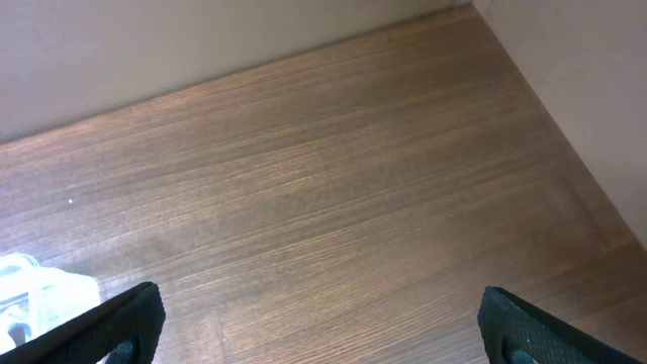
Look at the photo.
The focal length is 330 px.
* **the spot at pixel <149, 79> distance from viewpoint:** 41 centimeters
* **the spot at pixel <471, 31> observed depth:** 49 centimeters
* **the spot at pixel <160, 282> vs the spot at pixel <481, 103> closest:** the spot at pixel <160, 282>
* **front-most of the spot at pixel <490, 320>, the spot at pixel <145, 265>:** the spot at pixel <490, 320>
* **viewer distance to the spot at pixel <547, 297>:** 37 centimeters
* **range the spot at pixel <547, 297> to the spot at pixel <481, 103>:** 25 centimeters
